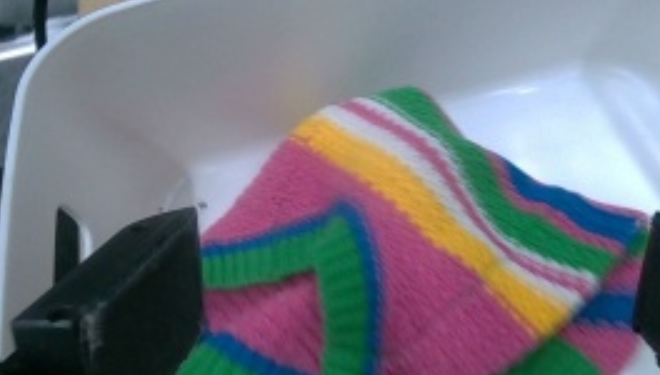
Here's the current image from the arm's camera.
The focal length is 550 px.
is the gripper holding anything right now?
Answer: no, its black fingers look open and nothing is clamped between them.
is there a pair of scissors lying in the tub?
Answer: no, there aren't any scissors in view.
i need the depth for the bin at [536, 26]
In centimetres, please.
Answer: 25.9 cm
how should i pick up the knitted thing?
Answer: pinch a raised fold of the fabric and lift it gently so the knit doesn't snag or stretch.
